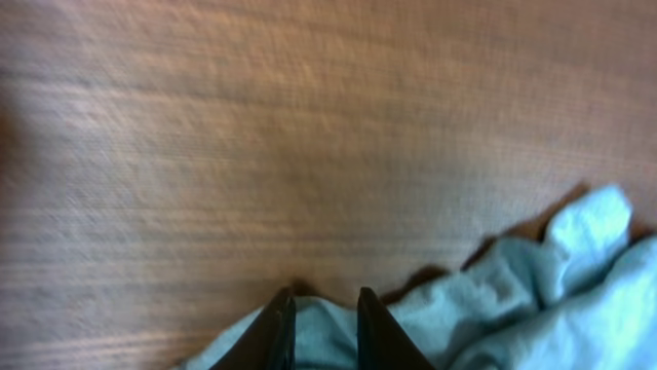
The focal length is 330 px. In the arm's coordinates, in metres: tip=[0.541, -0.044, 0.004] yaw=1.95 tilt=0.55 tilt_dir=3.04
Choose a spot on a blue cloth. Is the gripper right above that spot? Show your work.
Blue cloth: at (548, 307)
Going straight down, the gripper lands at: (317, 293)
Offset right in the picture ≈ 0.085 m
Offset up in the picture ≈ -0.009 m
Picture right, in the arm's axes = (cos(yaw), sin(yaw)) = (cos(1.95), sin(1.95)) = (-0.370, 0.929)
Picture up, in the arm's axes = (-sin(yaw), cos(yaw)) = (-0.929, -0.370)
Move = offset right × picture right + offset up × picture up = 0.085 × (-0.370, 0.929) + (-0.009) × (-0.929, -0.370) = (-0.023, 0.082) m
Target = tip + move = (0.541, -0.044) + (-0.023, 0.082) = (0.518, 0.038) m
Distance to move = √((-0.023)² + 0.082²) = 0.085 m
Lined up (within 0.02 m)? 0.085 ≥ 0.02, so no
